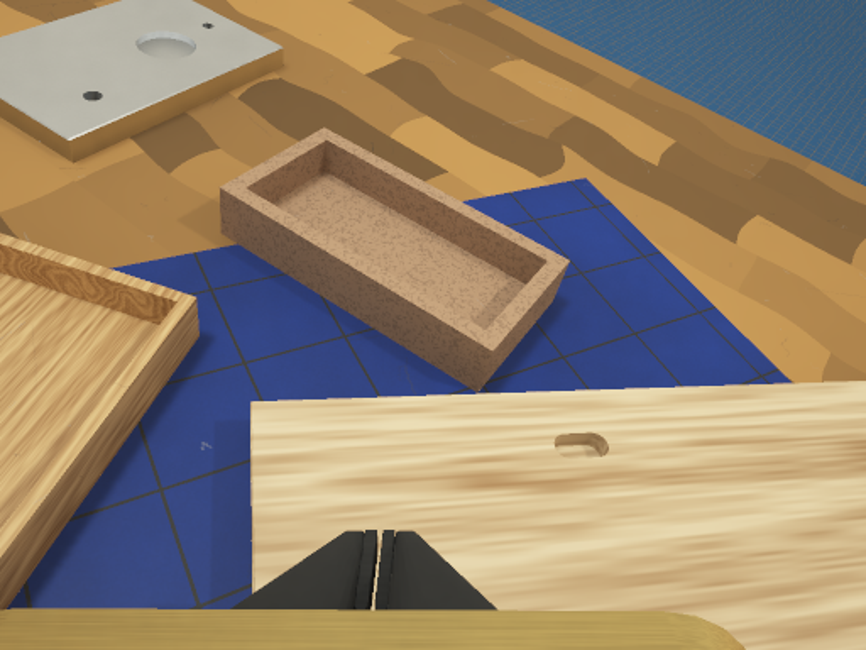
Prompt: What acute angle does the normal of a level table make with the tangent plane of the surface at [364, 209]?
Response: 90°.

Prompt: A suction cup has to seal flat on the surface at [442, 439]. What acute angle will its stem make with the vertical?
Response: 0°.

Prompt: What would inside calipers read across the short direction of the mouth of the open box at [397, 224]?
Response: 4.4 cm.

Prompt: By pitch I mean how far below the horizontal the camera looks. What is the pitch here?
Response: 45°.

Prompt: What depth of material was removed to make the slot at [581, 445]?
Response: 0.6 cm.

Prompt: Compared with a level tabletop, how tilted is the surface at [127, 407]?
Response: 89°.

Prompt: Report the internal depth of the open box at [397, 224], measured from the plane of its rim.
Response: 1.4 cm.

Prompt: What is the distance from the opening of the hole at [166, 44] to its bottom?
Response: 0.3 cm.

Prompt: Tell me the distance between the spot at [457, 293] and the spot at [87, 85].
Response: 17.2 cm.

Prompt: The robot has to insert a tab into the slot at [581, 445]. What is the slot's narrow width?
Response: 0.8 cm.

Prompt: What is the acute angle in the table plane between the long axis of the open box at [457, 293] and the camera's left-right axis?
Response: 33°.

